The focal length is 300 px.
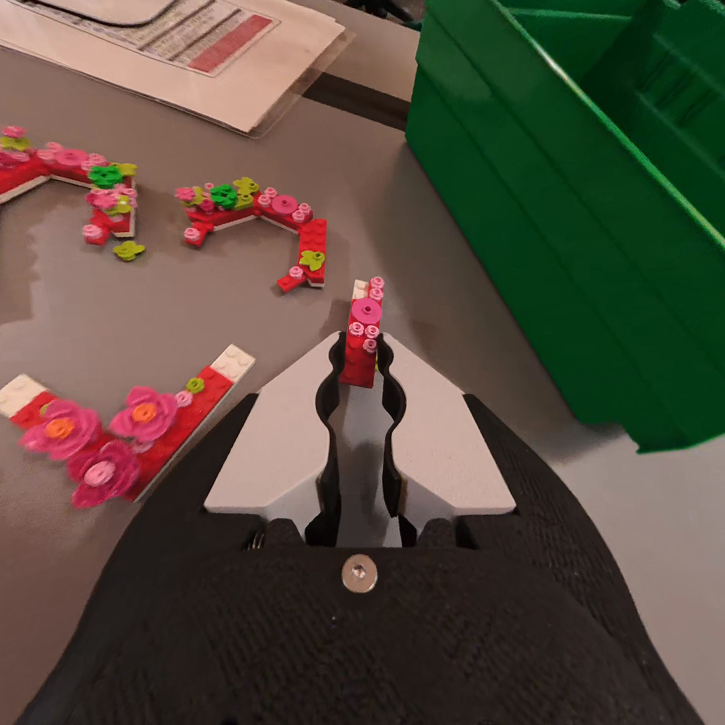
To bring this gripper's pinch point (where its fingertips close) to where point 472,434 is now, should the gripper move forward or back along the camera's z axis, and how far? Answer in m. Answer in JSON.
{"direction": "back", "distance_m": 0.072}

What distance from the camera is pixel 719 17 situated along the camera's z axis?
211mm

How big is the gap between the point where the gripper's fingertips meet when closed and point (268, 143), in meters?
0.19

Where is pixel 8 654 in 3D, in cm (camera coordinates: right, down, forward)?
(-12.6, 10.4, 10.9)

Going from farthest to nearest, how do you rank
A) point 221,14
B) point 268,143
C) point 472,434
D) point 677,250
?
point 221,14 → point 268,143 → point 677,250 → point 472,434

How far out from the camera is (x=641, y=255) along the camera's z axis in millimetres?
120

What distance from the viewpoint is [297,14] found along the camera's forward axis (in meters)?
0.31

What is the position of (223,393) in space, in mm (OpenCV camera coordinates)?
(-69, 15, 150)

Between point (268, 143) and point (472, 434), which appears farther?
point (268, 143)

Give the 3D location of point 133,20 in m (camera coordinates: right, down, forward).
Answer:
(-0.194, -0.291, 0.259)

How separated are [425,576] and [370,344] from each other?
4.38 inches

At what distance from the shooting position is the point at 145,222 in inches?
7.41

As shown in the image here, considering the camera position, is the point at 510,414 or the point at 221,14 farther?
the point at 221,14

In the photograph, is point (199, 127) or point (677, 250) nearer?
point (677, 250)

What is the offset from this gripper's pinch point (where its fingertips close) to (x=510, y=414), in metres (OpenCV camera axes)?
(0.087, 0.044, 0.025)

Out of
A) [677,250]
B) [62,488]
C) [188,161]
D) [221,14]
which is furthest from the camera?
[221,14]

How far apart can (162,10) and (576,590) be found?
472 millimetres

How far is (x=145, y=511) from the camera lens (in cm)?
6.4

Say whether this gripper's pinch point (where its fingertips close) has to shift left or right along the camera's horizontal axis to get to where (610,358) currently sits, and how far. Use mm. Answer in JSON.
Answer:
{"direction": "right", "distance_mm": 120}

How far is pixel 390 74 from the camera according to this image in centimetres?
30.0

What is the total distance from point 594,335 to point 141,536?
0.622ft

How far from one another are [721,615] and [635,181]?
0.699 ft

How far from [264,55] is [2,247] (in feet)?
0.86

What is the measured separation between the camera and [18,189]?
177 millimetres

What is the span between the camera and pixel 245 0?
30.7 cm

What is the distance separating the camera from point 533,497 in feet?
0.21

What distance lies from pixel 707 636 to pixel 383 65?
1.580ft
